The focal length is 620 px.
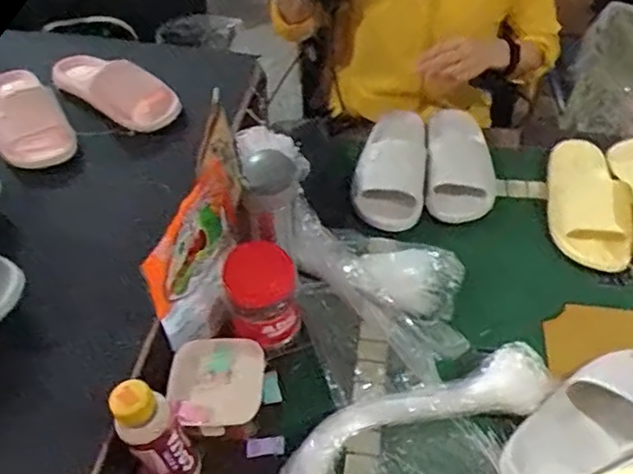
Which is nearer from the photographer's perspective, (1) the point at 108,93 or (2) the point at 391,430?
(2) the point at 391,430

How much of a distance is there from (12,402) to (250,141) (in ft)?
1.605

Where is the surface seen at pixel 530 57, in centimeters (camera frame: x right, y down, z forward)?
(39.9, -33.4, 115.1)

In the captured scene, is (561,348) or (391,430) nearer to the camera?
(391,430)

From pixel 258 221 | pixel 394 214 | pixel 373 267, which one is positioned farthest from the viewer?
pixel 394 214

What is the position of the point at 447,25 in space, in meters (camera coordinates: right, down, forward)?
(0.264, -0.427, 1.246)

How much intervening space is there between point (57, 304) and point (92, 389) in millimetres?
116

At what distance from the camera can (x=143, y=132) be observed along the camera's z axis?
96.8cm

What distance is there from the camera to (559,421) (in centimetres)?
69.8

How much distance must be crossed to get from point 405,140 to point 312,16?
0.357 meters

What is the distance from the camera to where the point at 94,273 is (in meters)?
0.784

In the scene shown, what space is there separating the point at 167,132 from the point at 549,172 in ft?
2.018

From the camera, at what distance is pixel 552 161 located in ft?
3.381

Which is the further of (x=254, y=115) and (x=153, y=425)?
(x=254, y=115)

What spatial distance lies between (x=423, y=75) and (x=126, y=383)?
70.0cm

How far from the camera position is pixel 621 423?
0.701 metres

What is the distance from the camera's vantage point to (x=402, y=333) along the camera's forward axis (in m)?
0.813

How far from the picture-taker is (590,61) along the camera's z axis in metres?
1.373

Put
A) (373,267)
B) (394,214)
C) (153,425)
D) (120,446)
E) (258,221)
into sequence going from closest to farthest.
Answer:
(153,425) → (120,446) → (258,221) → (373,267) → (394,214)

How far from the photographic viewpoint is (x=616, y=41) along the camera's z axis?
1.332 metres

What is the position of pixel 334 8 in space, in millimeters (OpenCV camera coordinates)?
(36, -454, 1220)

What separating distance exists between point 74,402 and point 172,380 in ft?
0.359

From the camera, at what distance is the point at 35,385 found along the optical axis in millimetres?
685
